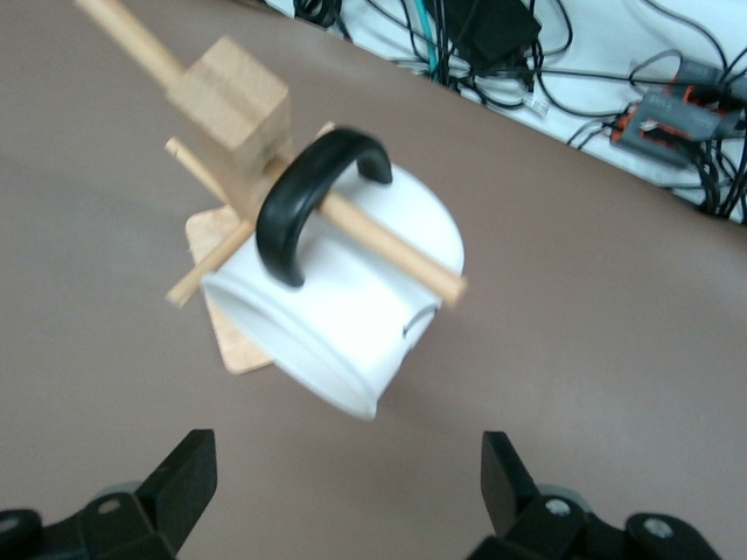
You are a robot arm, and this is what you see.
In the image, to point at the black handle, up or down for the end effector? In the picture, up.
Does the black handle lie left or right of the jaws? Going by the photo, left.
